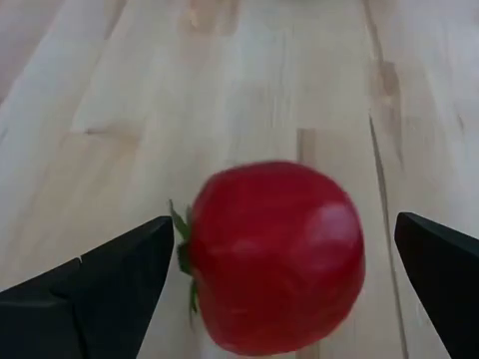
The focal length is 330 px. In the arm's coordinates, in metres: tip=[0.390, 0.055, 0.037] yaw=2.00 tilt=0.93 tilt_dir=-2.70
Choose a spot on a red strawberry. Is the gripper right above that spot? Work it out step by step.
Red strawberry: at (273, 256)
Going straight down, the gripper lands at: (293, 232)
Offset right in the picture ~ -0.006 m
Offset up in the picture ~ -0.014 m
Picture right, in the arm's axes = (cos(yaw), sin(yaw)) = (cos(2.00), sin(2.00)) = (-0.416, 0.909)
Picture up, in the arm's axes = (-sin(yaw), cos(yaw)) = (-0.909, -0.416)
Move = offset right * picture right + offset up * picture up = -0.006 * (-0.416, 0.909) + (-0.014) * (-0.909, -0.416) = (0.015, 0.000) m
Goal = tip + move = (0.390, 0.055) + (0.015, 0.000) = (0.405, 0.055) m
Length of the move = sqrt(0.015**2 + 0.000**2) = 0.015 m
Lined up (within 0.02 m)? 0.015 < 0.02, so yes
